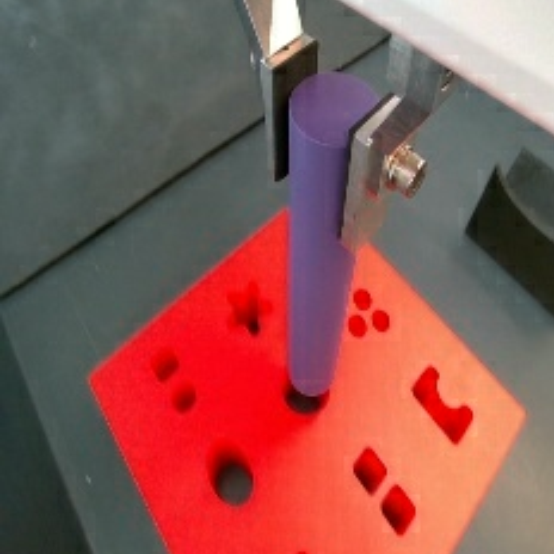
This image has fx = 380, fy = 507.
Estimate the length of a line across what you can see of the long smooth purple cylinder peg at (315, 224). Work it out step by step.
Real size ~ 15.3 cm
Edges: (292, 383), (337, 75)
Size in pixels = sqrt((337 - 292)**2 + (383 - 75)**2) = 311 px
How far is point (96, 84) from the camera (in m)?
0.369
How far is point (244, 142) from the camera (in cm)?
45.9
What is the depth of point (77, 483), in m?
0.282
